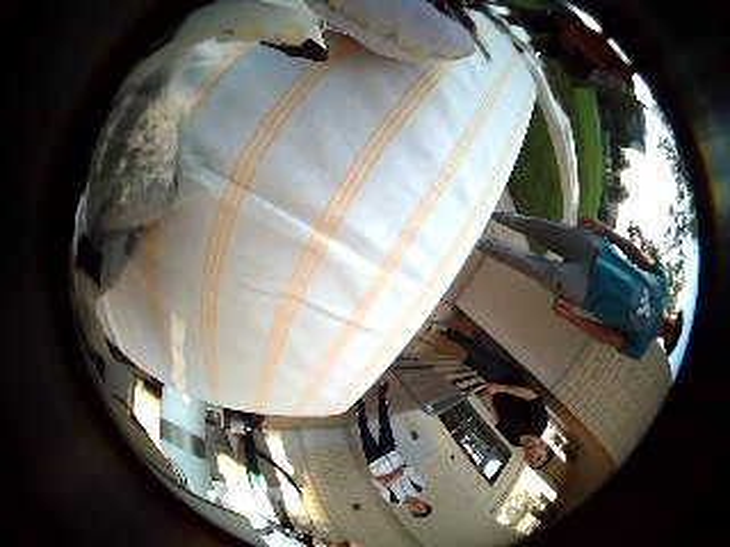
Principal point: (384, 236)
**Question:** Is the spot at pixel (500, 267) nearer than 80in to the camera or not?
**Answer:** Yes

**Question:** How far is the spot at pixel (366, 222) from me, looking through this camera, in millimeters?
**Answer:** Looks like 124mm.

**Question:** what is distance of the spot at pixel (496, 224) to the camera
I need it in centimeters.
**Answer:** About 141.1cm.

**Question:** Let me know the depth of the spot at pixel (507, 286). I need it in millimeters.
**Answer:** The camera is 1212mm from the spot at pixel (507, 286).

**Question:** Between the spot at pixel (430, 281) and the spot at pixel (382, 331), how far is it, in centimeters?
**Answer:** My estimate is 7.6cm.

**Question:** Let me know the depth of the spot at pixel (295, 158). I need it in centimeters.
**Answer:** 8.8cm.

